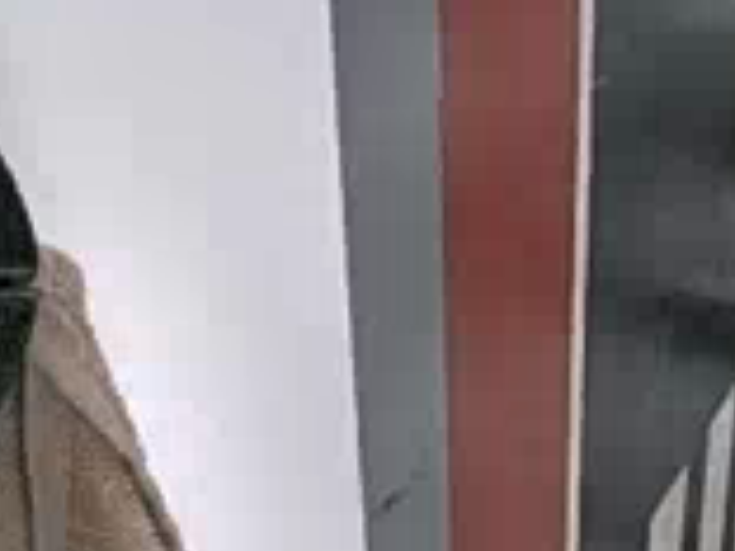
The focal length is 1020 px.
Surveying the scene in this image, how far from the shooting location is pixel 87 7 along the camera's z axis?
1.383ft

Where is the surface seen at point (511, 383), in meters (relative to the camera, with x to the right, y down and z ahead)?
(0.414, 0.311, 2.933)

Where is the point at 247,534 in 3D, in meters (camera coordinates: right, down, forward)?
(-0.065, 0.141, 0.557)

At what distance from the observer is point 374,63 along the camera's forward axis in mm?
2050

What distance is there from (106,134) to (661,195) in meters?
3.722

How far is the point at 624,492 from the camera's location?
13.517 ft

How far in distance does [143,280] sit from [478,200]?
6.924ft

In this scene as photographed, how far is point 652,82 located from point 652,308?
94.5 centimetres

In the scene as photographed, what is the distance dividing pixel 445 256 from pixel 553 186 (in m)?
0.656

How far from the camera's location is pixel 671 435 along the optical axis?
462.8cm

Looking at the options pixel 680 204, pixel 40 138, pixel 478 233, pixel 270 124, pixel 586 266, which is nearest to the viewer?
pixel 40 138

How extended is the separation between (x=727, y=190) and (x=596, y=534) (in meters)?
1.893

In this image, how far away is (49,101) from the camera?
0.414 meters

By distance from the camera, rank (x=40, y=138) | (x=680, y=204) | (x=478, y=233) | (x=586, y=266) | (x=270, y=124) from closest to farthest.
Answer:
(x=40, y=138) → (x=270, y=124) → (x=478, y=233) → (x=586, y=266) → (x=680, y=204)

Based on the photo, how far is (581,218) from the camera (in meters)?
3.200

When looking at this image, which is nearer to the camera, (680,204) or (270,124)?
(270,124)

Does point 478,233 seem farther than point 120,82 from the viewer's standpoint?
Yes

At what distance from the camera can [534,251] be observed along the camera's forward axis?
114.64 inches

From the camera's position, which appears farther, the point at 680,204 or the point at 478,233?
the point at 680,204

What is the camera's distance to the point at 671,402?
4536 millimetres

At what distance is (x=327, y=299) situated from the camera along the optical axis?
580mm

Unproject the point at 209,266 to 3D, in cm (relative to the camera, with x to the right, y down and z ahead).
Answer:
(-7.7, -0.5, 50.2)

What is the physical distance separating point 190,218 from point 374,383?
1792 mm
